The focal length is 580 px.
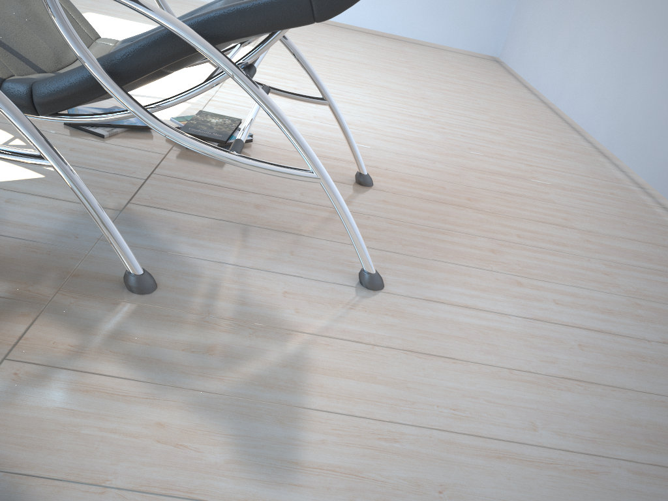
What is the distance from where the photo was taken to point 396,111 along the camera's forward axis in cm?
344

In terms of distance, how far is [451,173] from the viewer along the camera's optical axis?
2.66 metres

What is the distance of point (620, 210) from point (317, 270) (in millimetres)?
1733

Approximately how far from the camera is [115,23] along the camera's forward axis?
394 cm

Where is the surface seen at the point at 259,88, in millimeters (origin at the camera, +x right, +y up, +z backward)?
(-180, 394, -1408)

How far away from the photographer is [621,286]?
1994 mm

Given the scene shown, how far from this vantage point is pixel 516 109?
163 inches

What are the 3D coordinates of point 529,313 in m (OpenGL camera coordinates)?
(0.58, -0.19, -1.71)

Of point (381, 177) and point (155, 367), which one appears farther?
point (381, 177)

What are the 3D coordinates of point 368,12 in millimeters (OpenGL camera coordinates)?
(352, 2397, -5833)

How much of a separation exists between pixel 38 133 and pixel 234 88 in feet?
6.61

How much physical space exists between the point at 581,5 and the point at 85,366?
436 cm

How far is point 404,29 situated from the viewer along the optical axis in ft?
19.4

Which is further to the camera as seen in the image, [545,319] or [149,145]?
[149,145]

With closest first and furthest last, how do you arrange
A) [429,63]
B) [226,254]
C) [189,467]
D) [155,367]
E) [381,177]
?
[189,467] < [155,367] < [226,254] < [381,177] < [429,63]

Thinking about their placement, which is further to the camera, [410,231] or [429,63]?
[429,63]

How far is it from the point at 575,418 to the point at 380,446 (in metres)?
0.50

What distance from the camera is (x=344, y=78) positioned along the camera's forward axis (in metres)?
3.91

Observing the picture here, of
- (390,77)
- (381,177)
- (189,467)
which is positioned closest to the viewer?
(189,467)

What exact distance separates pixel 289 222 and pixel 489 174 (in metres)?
1.26

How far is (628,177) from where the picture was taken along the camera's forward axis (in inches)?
127

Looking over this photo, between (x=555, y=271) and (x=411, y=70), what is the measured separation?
3042 millimetres

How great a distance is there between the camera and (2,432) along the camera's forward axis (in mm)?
1003
